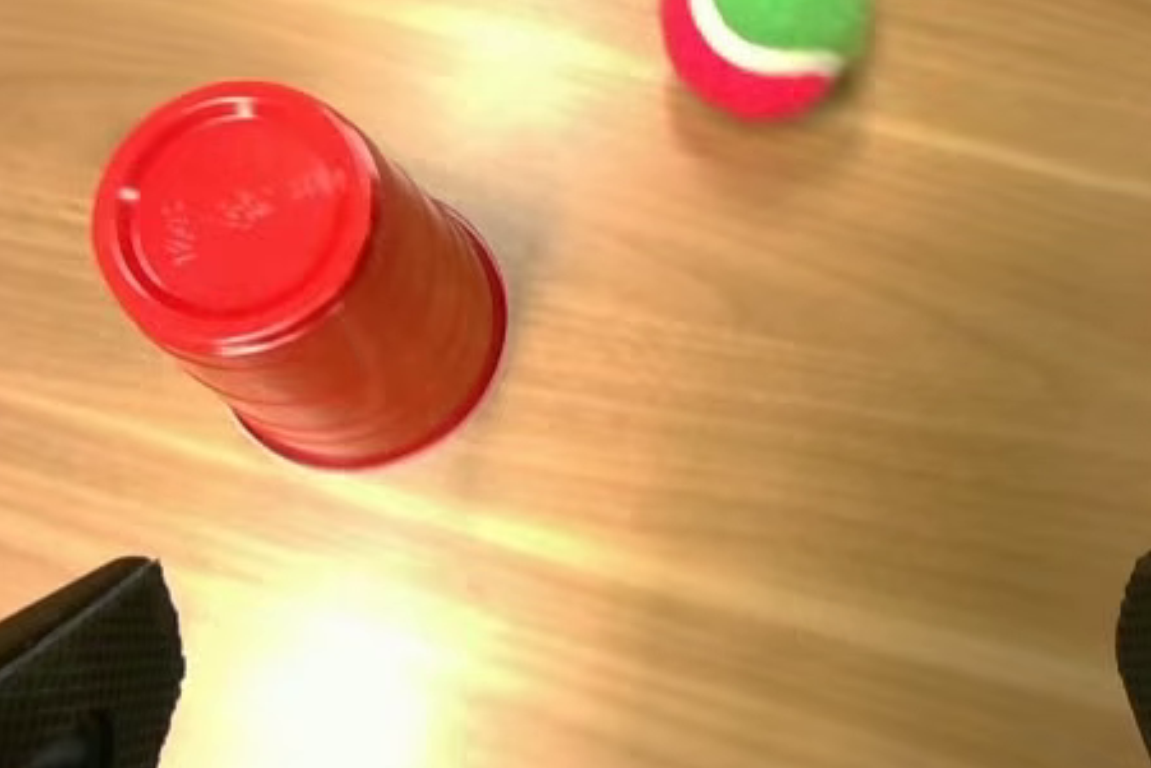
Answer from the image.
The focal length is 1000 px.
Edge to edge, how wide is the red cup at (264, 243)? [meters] ~0.064 meters.
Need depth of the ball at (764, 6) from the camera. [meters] ~0.294 meters.
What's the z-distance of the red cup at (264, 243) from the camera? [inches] ~8.4 inches.
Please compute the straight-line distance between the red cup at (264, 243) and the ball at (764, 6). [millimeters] ~160 millimeters.
